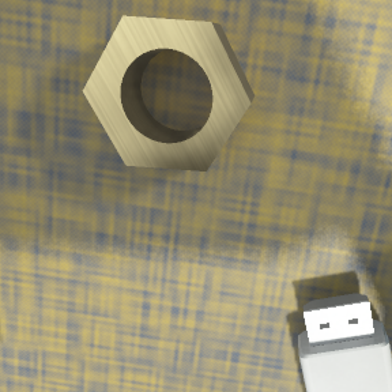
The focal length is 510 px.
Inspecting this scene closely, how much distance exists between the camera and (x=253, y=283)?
4.45 inches

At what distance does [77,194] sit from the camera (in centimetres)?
11.3

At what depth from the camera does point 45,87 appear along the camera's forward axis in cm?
10.8

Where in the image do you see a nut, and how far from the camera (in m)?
(130, 108), 0.096 m

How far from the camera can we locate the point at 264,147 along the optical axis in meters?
0.104

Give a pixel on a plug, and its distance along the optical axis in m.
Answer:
[350,380], 0.105 m

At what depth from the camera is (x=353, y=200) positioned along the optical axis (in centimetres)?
10.4

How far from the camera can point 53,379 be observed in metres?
0.129

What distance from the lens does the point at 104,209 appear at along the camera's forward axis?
0.113m
